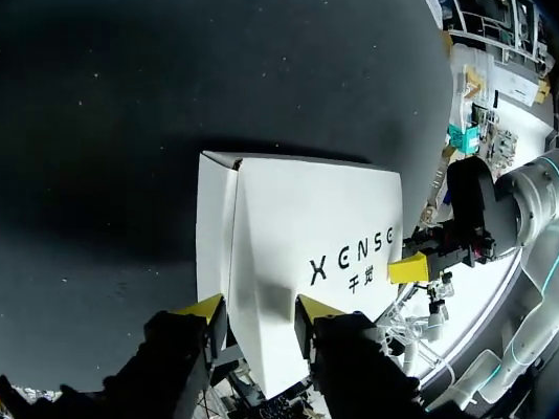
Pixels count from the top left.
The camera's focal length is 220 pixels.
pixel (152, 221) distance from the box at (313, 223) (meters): 0.095
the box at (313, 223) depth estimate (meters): 0.128
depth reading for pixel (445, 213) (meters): 3.218
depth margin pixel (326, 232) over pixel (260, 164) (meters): 0.035
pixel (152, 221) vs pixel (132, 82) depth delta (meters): 0.037
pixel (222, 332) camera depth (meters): 0.100
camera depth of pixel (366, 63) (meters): 0.169
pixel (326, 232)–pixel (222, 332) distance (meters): 0.085
